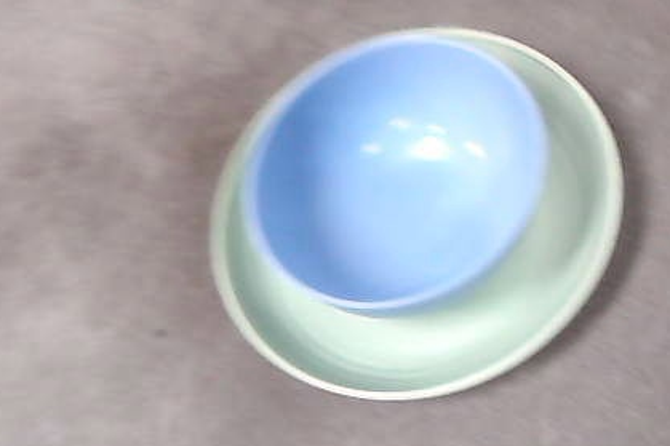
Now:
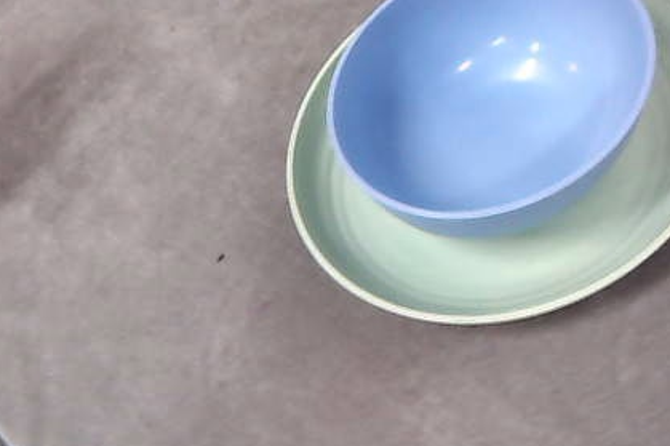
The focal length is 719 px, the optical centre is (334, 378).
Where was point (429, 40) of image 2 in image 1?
[344, 120]
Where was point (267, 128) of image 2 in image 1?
[197, 201]
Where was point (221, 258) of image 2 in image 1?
[160, 334]
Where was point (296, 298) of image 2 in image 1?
[238, 372]
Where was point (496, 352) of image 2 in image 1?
[429, 419]
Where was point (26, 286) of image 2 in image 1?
out of view
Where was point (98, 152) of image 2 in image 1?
[30, 229]
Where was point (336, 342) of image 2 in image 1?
[279, 415]
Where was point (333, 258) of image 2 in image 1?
[269, 335]
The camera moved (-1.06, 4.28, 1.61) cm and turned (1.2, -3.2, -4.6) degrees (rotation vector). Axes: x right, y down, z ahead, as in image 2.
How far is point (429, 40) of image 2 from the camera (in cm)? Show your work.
Match in image 1: (344, 120)
Lens distortion: small
Corrected for the turn = (344, 120) rotated by (-1.2, 3.2, 4.6) degrees = (404, 139)
Shift in y = 139 - 40 = 99 px
Pixels from centre = 139 - 378 = -239 px
Depth = (focal length * move down - pixels from centre * move ahead) / shift = (719 * 4.28 - (-239) * 1.61) / 99 = (3077.32 - (-384.79)) / 99 = 3462.11 / 99 = 35.0 cm
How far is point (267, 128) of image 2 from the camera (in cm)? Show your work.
Match in image 1: (197, 201)
Lens distortion: small
Corrected for the turn = (197, 201) rotated by (-1.2, 3.2, 4.6) degrees = (253, 210)
Shift in y = 210 - 128 = 82 px
Pixels from centre = 210 - 378 = -168 px
Depth = (focal length * move down - pixels from centre * move ahead) / shift = (719 * 4.28 - (-168) * 1.61) / 82 = (3077.32 - (-270.48)) / 82 = 3347.8 / 82 = 40.8 cm
